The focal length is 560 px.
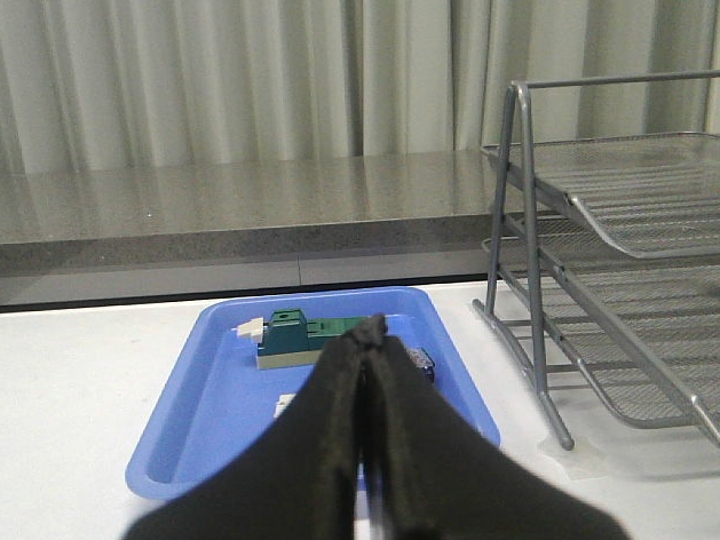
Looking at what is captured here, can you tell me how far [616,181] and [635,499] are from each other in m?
0.32

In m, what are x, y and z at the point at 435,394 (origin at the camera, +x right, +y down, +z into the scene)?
(0.012, 0.020, 0.094)

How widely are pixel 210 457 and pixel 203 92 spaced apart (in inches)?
38.06

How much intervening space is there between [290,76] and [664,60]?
82.7 cm

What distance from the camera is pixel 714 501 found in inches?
14.67

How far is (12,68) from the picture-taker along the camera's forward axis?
1.14 metres

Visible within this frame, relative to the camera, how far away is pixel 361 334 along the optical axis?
11.6 cm

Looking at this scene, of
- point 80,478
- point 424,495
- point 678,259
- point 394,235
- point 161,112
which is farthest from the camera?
point 161,112

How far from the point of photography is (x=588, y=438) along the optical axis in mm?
442

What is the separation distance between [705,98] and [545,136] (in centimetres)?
35.0

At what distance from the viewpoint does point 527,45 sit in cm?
124.9

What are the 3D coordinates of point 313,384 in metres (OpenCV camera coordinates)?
(-0.008, 0.020, 0.098)

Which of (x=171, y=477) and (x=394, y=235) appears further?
(x=394, y=235)

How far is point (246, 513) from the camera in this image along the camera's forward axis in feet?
0.21

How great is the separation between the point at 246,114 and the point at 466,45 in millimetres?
506

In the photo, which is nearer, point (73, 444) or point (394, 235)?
point (73, 444)

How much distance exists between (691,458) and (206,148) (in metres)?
1.11

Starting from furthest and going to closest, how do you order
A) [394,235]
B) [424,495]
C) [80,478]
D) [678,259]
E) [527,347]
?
[394,235], [527,347], [80,478], [678,259], [424,495]

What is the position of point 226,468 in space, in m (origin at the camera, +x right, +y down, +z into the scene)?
(-0.017, 0.025, 0.073)

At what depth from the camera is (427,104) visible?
123.3 cm

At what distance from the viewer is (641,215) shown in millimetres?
462

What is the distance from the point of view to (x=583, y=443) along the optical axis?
1.437 ft

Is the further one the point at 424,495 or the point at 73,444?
the point at 73,444
